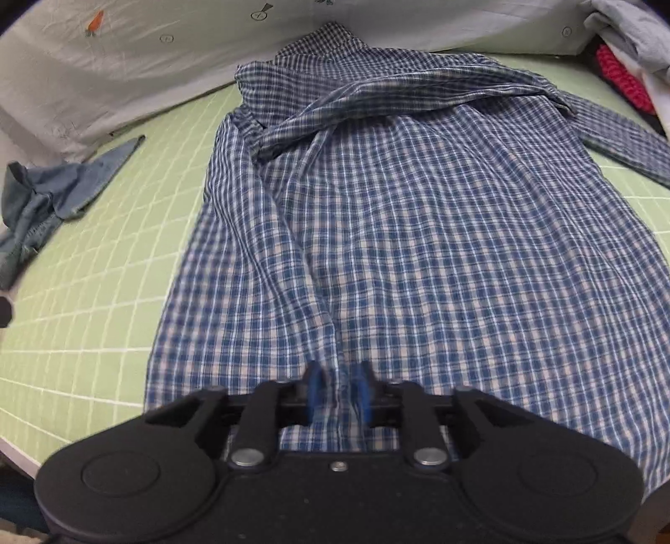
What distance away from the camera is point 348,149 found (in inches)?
11.45

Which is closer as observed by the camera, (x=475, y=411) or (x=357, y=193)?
(x=475, y=411)

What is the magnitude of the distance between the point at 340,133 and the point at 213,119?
0.930 ft

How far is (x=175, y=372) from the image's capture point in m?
0.168

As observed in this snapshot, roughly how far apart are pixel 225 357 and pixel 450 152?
10.08 inches

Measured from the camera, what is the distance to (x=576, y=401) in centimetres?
14.0

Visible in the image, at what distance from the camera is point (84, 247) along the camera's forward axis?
1.102ft

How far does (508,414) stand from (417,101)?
0.328 metres

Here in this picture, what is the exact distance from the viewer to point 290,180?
26.2 centimetres

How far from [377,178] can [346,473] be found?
25.6 centimetres

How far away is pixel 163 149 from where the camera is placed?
0.425 m

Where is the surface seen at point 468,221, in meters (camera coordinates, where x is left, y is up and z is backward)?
(-0.100, 0.053, -0.227)

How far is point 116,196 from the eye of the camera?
1.256 feet

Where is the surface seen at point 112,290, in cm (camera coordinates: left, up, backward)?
(25.8, -0.1, -28.1)

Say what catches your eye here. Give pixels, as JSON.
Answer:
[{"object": "limp checked shirt", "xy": [418, 251]}]

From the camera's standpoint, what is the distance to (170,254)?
0.289 metres

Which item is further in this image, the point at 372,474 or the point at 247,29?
the point at 247,29

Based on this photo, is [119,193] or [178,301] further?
[119,193]
